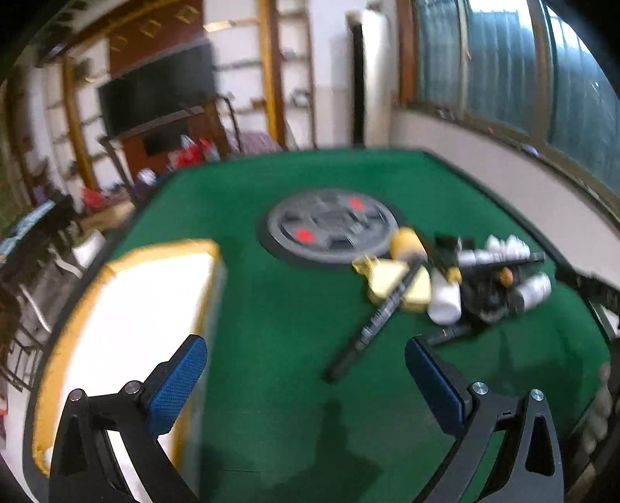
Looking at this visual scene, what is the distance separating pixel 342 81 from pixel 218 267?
240.6 centimetres

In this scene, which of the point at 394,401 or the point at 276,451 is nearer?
the point at 276,451

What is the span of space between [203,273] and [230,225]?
0.13 m

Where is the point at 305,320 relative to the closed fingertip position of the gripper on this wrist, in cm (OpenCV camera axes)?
(-0.1, 1.5, 8.6)

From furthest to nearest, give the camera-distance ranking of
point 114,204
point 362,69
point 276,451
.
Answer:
point 114,204 > point 362,69 > point 276,451

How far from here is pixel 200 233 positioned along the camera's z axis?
338 millimetres

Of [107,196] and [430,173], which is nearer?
[430,173]

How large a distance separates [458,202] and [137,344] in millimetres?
565

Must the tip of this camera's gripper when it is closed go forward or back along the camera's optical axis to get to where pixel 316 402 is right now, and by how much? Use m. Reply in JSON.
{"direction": "forward", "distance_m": 0.028}

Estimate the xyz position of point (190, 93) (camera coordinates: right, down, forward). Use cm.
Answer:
(-102.6, -153.9, 150.4)

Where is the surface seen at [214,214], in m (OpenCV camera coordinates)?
(-0.157, -0.090, 0.381)

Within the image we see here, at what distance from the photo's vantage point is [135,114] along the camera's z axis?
4.815ft

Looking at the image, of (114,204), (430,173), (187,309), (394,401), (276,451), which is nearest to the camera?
(276,451)

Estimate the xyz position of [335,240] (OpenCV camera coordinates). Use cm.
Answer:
(3.8, -3.3, 30.5)

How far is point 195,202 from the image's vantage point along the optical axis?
0.43m

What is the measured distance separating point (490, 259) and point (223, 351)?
0.29m

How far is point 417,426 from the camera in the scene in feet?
0.44

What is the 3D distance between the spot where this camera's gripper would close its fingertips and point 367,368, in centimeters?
8.3

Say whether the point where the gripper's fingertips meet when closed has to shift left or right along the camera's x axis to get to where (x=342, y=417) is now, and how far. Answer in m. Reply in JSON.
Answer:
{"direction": "right", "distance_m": 0.027}

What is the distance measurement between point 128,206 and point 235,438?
2.41 metres

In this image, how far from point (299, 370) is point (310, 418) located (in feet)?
0.14

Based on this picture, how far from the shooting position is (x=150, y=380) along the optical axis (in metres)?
0.07

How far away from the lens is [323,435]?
137 mm

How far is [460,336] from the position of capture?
185mm

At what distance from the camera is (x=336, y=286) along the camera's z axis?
0.809 ft

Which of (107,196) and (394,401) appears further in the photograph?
(107,196)

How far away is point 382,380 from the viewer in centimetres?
16.7
